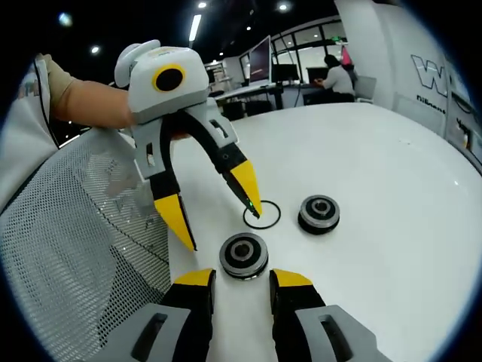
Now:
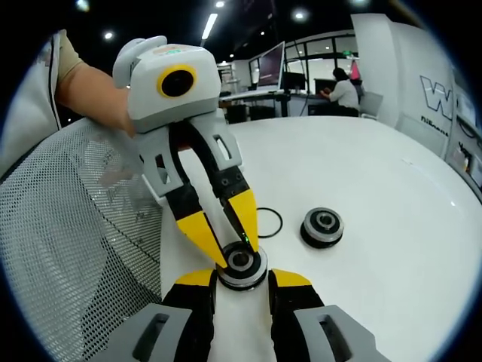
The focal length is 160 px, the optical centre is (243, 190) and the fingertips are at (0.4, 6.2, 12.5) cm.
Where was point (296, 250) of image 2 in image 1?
[294, 238]
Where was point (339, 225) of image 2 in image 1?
[334, 210]
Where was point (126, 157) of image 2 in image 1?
[128, 167]
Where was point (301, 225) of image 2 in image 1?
[298, 213]
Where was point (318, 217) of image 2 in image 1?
[313, 205]
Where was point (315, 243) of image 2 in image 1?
[313, 229]
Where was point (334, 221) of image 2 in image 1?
[329, 207]
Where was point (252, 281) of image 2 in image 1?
[253, 270]
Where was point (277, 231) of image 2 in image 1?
[276, 221]
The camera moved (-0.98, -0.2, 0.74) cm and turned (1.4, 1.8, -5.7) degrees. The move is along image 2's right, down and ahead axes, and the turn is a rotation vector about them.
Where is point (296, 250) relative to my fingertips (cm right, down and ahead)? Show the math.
Match in image 1: (294, 238)
Lens distortion: too large to triangulate
Estimated depth ≈ 13.9 cm
Right of the camera ≈ 5.1 cm
Down from the camera ≈ 5.7 cm
From the fingertips = (right, down, depth) − fingertips = (5.1, 5.7, 13.9) − (0.4, 6.2, 12.5) = (4.7, -0.5, 1.4) cm
Is that point where the fingertips would close? maybe
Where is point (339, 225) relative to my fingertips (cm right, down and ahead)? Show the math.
Match in image 1: (334, 210)
Lens distortion: too large to triangulate
Estimated depth ≈ 13.1 cm
Right of the camera ≈ 9.2 cm
Down from the camera ≈ 3.3 cm
From the fingertips = (right, down, depth) − fingertips = (9.2, 3.3, 13.1) − (0.4, 6.2, 12.5) = (8.8, -2.9, 0.6) cm
Is that point where the fingertips would close? no
